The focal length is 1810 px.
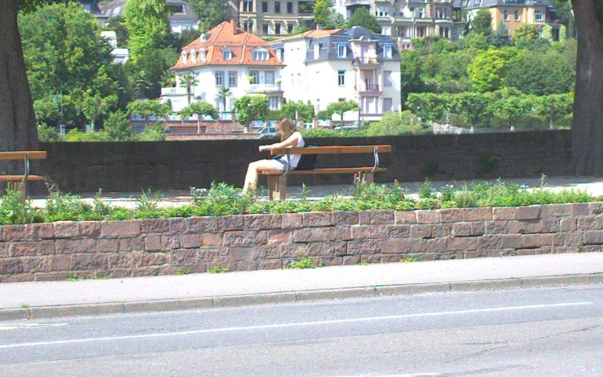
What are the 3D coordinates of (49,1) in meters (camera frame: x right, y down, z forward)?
(-4.47, -3.29, 32.16)

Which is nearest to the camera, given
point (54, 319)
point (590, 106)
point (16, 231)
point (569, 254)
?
point (54, 319)

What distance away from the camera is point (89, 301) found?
18.4 metres

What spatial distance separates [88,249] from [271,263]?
2.42 m

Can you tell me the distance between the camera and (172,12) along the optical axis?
25537 millimetres

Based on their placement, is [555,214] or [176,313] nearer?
[176,313]

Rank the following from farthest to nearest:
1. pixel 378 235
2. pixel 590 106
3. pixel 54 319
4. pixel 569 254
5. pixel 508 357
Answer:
1. pixel 590 106
2. pixel 569 254
3. pixel 378 235
4. pixel 54 319
5. pixel 508 357

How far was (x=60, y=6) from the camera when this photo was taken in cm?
3223

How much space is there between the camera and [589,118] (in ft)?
113

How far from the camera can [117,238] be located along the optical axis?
69.7 feet

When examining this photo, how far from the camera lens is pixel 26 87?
91.8 ft

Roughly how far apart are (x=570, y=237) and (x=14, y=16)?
9316mm

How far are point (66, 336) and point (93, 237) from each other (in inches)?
242

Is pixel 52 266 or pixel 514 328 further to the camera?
pixel 52 266

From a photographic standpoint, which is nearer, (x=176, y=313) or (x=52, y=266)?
(x=176, y=313)

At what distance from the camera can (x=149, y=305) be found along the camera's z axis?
719 inches

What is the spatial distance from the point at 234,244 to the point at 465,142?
15.3 metres

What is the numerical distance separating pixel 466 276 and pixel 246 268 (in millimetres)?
2808

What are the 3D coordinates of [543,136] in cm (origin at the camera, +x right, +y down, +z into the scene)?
(495, -106, 3703)

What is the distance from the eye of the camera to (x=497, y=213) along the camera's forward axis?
946 inches

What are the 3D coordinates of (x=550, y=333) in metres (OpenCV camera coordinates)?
(1.96, 1.13, 14.18)

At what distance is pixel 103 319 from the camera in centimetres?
1758

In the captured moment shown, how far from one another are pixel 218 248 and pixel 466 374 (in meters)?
10.1
